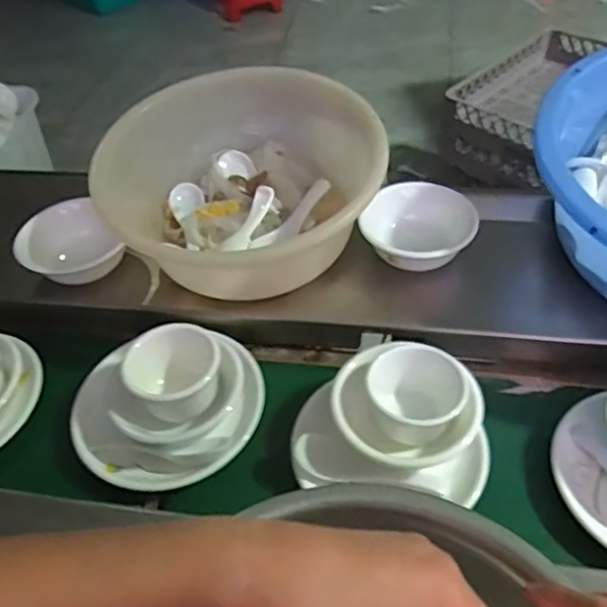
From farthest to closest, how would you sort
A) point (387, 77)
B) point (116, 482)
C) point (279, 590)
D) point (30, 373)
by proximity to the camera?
point (387, 77) → point (30, 373) → point (116, 482) → point (279, 590)

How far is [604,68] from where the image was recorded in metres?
0.585

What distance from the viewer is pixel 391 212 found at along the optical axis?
2.051ft

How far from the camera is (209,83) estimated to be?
2.155 feet

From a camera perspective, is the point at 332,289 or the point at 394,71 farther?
the point at 394,71

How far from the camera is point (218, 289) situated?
590mm

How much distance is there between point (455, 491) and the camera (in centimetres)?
47.7

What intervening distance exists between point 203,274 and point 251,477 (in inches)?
7.43

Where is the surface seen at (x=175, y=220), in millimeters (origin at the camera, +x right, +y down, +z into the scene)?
(-136, -88, 664)

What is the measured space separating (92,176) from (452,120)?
118.9cm

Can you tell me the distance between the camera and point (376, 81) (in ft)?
8.194

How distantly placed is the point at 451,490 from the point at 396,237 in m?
0.258

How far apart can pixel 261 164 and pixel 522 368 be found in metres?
0.340

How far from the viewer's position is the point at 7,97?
1.948 m

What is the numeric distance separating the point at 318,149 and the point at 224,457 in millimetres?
340

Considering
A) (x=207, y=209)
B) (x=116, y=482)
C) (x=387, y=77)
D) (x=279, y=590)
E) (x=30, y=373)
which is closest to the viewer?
(x=279, y=590)

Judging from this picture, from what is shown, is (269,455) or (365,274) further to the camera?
(365,274)

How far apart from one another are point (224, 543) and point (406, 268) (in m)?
0.394

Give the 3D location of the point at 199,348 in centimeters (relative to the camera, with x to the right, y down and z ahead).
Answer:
(-9.1, 4.0, 55.0)

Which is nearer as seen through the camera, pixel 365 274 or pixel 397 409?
pixel 397 409

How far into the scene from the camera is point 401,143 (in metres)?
2.340

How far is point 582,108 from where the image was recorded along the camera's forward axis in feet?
1.933

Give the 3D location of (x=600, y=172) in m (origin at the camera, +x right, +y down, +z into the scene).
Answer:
(0.282, -0.125, 0.595)
